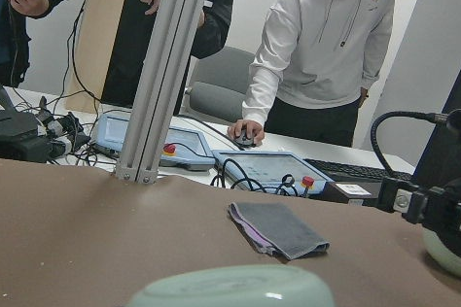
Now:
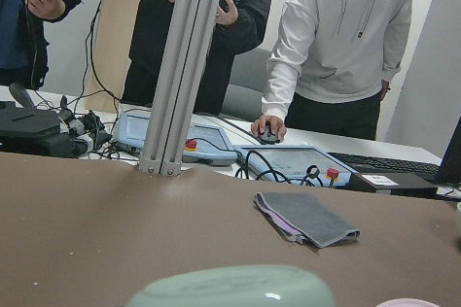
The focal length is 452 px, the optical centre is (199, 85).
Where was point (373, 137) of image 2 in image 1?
[350, 143]
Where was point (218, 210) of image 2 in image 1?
[192, 220]
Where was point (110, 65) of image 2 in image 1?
[92, 66]
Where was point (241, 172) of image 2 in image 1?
[217, 179]
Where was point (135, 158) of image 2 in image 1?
[113, 162]
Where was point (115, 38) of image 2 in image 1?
[97, 39]
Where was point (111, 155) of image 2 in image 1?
[89, 158]
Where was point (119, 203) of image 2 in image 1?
[93, 211]
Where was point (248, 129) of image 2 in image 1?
[225, 132]
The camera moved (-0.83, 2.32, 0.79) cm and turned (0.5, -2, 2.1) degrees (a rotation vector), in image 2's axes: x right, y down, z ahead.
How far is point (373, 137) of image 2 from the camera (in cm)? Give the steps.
Same point in image 1: (350, 143)
Lens distortion: small
Corrected for the turn = (350, 143) rotated by (-0.5, 2, -2.1) degrees = (370, 142)
Parallax in y = 142 − 137 = 5 px, too small to triangulate
Depth ≈ 193.6 cm
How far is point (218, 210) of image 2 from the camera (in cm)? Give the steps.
Same point in image 1: (192, 220)
Lens distortion: small
Corrected for the turn = (192, 220) rotated by (-0.5, 2, -2.1) degrees = (213, 224)
Parallax in y = 224 − 210 = 14 px
Pixels from centre = 224 − 85 = 139 px
Depth = (focal length × move down − pixels from centre × move ahead) ÷ parallax = (452 × 2.32 − 139 × 0.79) ÷ 14 = (1048.64 − 109.81) ÷ 14 = 938.83 ÷ 14 = 67.1 cm
